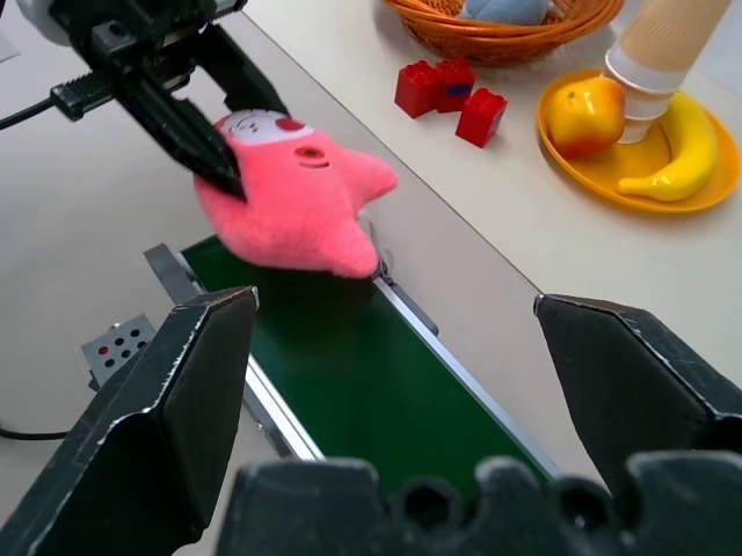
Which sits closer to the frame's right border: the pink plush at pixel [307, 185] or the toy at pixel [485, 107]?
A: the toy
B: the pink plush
A
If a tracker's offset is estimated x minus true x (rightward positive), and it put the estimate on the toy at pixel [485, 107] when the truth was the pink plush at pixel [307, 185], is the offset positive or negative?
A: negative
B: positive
B
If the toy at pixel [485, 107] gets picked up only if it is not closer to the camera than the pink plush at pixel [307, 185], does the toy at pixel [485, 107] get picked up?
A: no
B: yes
B
